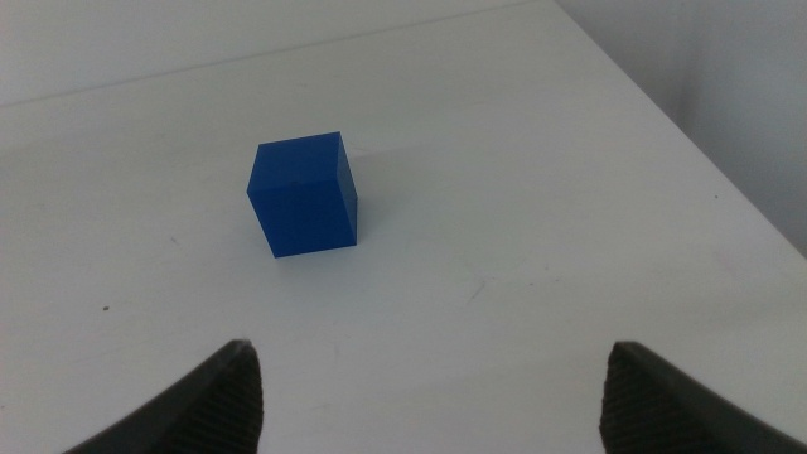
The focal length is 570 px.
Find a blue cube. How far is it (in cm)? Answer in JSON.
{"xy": [303, 196], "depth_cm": 31.5}
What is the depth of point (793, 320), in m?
0.26
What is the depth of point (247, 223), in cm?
38.0
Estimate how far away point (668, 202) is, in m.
0.33
